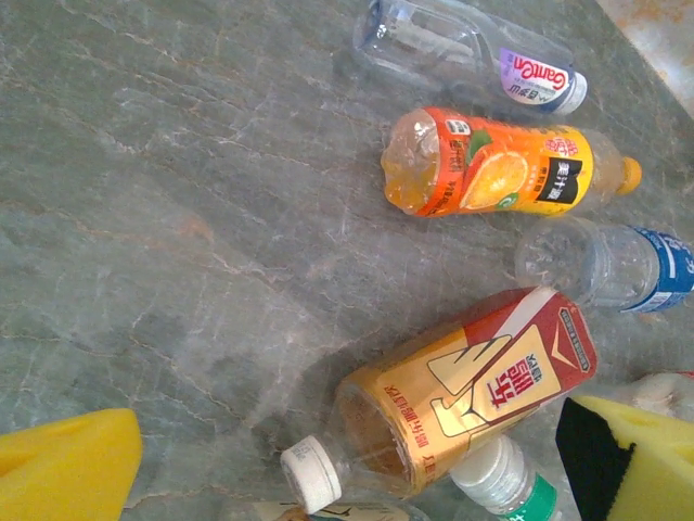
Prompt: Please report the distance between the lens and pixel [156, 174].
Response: Pixel [156, 174] has a depth from the camera of 8.9 in.

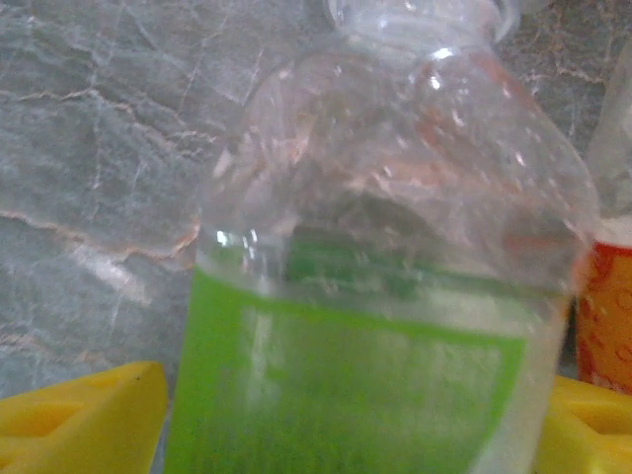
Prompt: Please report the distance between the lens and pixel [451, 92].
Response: Pixel [451, 92] has a depth from the camera of 3.6 in.

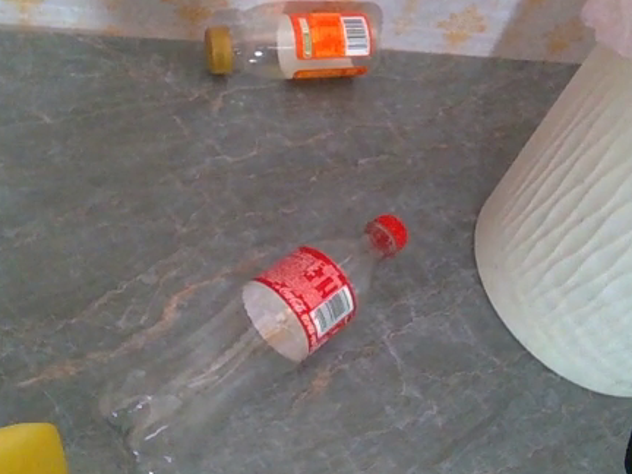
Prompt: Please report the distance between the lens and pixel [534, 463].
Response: Pixel [534, 463] has a depth from the camera of 15.9 in.

